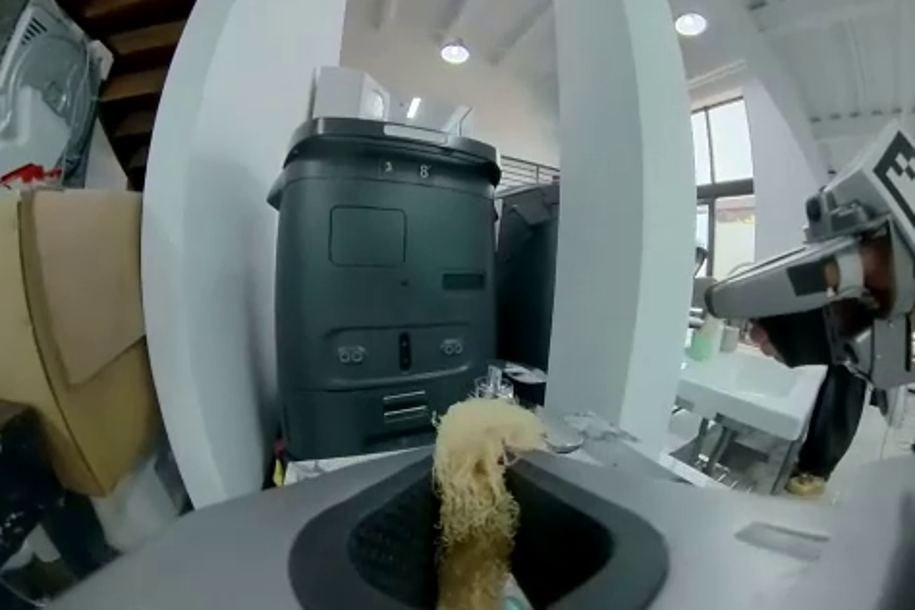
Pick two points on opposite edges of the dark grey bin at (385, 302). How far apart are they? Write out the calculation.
Physical span ~ 50.7 cm
Edge pixels: (275, 288), (495, 276)
Span in pixels = sqrt((495 - 275)**2 + (288 - 276)**2) = 220 px
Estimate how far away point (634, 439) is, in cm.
37.1
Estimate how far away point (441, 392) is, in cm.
68.7
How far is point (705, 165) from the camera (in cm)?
445.1
